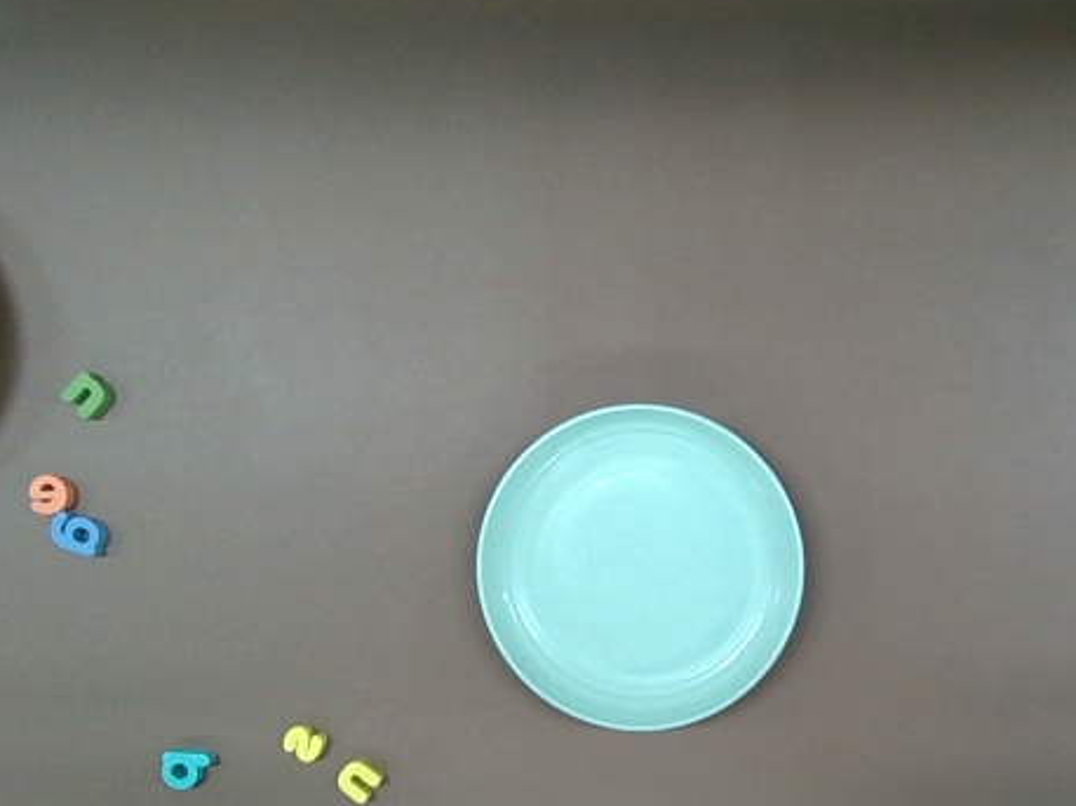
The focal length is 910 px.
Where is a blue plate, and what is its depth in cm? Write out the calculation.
Pixel: (637, 539)
Opposite edges: (478, 567), (802, 567)
Span in the image = 802 - 478 = 324 px
True span ~ 19.8 cm
Distance from the camera = focal length * true span / span in the image = 910 * 19.8 / 324 = 55.6 cm
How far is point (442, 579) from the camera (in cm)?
58.5
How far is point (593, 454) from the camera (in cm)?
56.6
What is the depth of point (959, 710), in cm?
57.3
